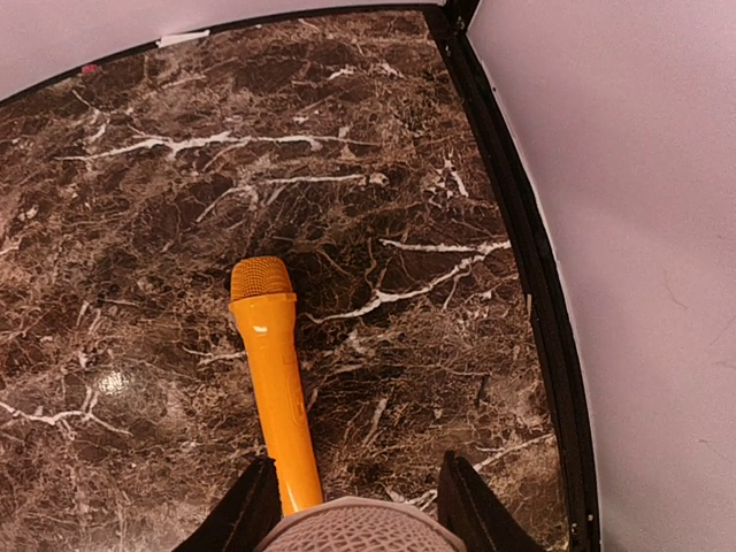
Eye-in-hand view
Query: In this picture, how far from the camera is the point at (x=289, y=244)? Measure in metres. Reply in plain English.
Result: The point at (x=289, y=244) is at a depth of 0.315 metres.
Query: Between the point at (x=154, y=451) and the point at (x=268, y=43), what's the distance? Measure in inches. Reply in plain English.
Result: As the crow flies, the point at (x=154, y=451) to the point at (x=268, y=43) is 15.9 inches.
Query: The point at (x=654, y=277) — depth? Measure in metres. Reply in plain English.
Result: The estimated depth of the point at (x=654, y=277) from the camera is 0.247 metres.
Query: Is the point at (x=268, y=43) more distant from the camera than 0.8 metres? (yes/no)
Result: No
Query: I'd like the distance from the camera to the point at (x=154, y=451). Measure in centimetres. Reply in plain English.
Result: The depth of the point at (x=154, y=451) is 27.0 centimetres.
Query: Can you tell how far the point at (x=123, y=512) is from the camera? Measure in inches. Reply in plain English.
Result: Measured from the camera, the point at (x=123, y=512) is 10.0 inches away.
